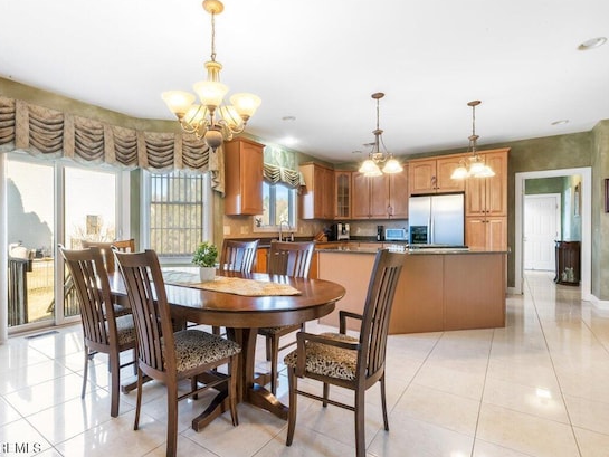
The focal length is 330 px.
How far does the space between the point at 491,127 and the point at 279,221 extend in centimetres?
358

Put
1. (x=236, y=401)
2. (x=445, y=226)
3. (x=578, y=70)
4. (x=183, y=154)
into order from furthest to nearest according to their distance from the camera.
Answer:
1. (x=445, y=226)
2. (x=183, y=154)
3. (x=578, y=70)
4. (x=236, y=401)

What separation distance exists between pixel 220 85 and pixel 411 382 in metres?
2.46

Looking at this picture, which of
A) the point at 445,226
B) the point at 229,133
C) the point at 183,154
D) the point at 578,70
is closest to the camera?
the point at 229,133

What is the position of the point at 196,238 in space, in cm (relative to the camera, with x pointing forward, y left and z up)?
(451, 153, -14)

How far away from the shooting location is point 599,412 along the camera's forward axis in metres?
2.07

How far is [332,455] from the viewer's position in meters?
1.63

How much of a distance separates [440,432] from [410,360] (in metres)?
1.02

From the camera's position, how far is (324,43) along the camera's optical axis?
8.50 ft

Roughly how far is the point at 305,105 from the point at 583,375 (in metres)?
3.59

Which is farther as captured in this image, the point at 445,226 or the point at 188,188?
the point at 445,226

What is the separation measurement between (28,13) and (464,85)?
12.3ft

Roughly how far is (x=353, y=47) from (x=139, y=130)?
2.92 metres

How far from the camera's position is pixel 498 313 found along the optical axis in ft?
12.3

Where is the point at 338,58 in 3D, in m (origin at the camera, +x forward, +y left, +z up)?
(2.84, -0.28, 1.46)

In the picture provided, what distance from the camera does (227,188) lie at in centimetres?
465

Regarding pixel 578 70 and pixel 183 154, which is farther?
pixel 183 154

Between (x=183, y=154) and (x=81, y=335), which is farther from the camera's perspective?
(x=183, y=154)

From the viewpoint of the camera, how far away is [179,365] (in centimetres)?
161

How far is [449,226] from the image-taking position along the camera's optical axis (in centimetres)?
564

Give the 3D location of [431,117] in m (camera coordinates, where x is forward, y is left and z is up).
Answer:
(4.41, -1.67, 1.46)

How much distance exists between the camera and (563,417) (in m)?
2.01

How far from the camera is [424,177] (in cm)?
595
